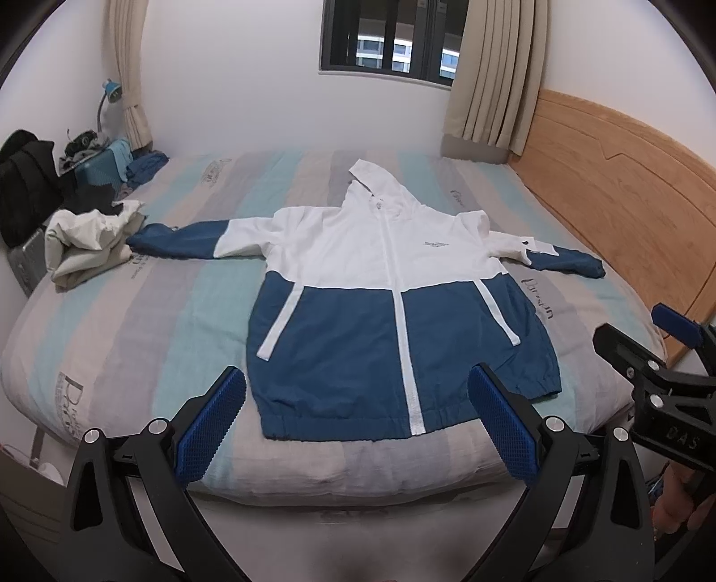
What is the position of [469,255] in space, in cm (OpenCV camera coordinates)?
(25.8, -8.9, 58.9)

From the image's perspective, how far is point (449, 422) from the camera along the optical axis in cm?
32.0

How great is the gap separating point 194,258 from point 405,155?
99.5 cm

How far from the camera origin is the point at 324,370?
0.369 metres

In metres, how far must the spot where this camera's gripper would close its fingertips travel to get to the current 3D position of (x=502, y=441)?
0.076

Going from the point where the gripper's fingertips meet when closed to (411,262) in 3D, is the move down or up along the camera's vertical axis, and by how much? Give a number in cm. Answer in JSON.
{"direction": "up", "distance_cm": 10.3}

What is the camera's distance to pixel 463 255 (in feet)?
1.936

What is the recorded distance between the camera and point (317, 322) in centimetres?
43.2

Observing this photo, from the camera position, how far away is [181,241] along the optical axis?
1.875ft

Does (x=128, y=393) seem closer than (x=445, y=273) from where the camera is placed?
Yes

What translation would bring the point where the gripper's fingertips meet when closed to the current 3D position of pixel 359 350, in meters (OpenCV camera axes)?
(0.006, 0.046, 0.267)

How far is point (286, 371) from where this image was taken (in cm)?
36.1

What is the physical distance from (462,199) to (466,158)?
0.491 m

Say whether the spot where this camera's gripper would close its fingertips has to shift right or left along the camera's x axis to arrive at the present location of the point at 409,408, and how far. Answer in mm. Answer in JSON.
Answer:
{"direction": "right", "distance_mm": 70}

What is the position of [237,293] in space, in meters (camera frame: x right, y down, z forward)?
(-0.213, -0.002, 0.472)

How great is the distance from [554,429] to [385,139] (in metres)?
1.330

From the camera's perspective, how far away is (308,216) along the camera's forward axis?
0.662 m

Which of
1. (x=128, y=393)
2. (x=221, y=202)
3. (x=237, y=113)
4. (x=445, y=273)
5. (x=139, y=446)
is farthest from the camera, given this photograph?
(x=237, y=113)

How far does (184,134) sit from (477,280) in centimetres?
140.3

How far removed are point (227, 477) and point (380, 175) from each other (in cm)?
92.2

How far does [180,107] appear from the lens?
89.1cm

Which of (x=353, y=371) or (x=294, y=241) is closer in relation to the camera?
(x=353, y=371)

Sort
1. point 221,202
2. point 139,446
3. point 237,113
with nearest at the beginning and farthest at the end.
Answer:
point 139,446 → point 221,202 → point 237,113

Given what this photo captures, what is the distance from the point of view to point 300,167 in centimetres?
99.5

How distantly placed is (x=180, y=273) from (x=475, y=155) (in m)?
1.373

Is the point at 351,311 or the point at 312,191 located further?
the point at 312,191

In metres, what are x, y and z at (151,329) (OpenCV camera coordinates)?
(-0.362, 0.061, 0.393)
